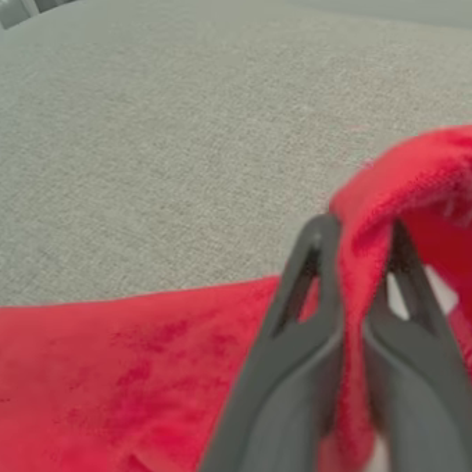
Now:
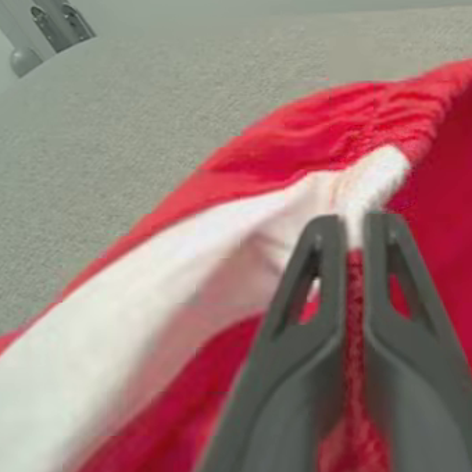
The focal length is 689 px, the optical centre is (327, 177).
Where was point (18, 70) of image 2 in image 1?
[3, 17]
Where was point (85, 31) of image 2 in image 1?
out of view
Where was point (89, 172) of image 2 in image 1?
[115, 118]
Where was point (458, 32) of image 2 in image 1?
out of view
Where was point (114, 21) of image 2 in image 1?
out of view
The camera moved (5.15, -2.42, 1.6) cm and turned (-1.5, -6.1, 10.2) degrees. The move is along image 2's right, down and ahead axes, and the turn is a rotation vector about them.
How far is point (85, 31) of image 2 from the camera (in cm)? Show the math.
In image 1: out of view, so can't triangulate
Depth ≈ 108.1 cm
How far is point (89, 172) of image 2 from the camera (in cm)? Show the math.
In image 1: (115, 118)
Lens distortion: small
With the camera's turn undone = (115, 118) rotated by (1.5, 6.1, -10.2) degrees = (184, 133)
Disparity in x = 184 - 89 = 95 px
Pixels from centre = 184 - 327 = -143 px
Depth = (focal length · move right - pixels from centre · move ahead) / disparity = (689 · 5.15 - (-143) · 1.6) / 95 = (3548.35 - (-228.8)) / 95 = 3777.15 / 95 = 39.8 cm
